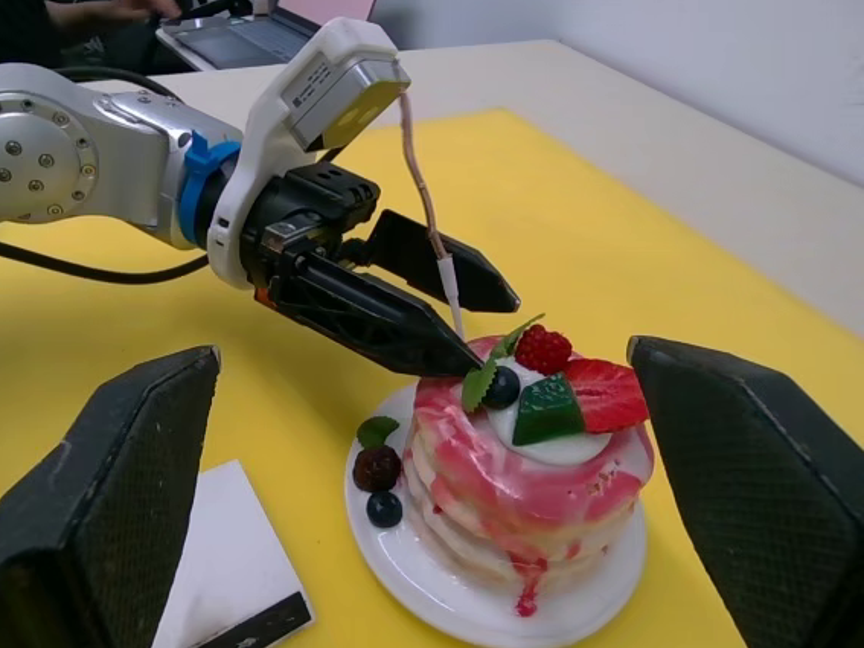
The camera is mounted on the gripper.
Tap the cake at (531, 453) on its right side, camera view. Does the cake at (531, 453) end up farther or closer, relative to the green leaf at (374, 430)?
closer
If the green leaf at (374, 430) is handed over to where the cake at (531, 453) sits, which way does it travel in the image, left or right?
right
